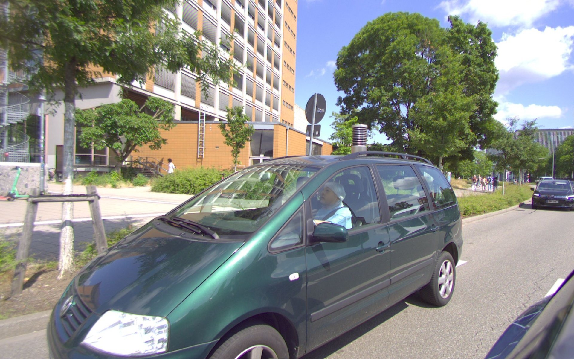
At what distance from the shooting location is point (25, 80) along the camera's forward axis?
4.02 meters

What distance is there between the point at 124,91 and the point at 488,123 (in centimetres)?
3466

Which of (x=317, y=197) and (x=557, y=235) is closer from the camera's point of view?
(x=317, y=197)

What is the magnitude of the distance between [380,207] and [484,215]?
34.3 ft

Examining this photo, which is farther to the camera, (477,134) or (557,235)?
(477,134)

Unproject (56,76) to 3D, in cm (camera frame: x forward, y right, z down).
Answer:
(395, -302, -127)

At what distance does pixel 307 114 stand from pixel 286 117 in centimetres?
5325

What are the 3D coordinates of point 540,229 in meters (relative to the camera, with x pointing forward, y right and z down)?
(9.01, 7.81, 1.56)

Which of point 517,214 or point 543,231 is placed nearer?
point 543,231

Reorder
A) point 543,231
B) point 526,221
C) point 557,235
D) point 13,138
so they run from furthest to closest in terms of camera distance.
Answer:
point 13,138
point 526,221
point 543,231
point 557,235

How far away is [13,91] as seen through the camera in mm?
26545

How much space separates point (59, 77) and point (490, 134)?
36554 mm

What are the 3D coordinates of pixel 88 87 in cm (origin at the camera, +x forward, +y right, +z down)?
(473, -310, -136)

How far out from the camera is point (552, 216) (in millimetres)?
12491

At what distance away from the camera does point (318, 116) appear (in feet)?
19.5

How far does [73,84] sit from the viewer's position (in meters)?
3.95

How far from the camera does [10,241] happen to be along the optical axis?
5.42 meters

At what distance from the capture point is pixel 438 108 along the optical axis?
1148 centimetres

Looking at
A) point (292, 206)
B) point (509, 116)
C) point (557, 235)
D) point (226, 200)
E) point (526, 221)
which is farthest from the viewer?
point (509, 116)

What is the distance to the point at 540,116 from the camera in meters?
26.8

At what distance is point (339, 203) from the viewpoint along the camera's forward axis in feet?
14.5

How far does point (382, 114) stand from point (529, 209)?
65.9 feet

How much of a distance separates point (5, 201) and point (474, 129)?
3678 centimetres
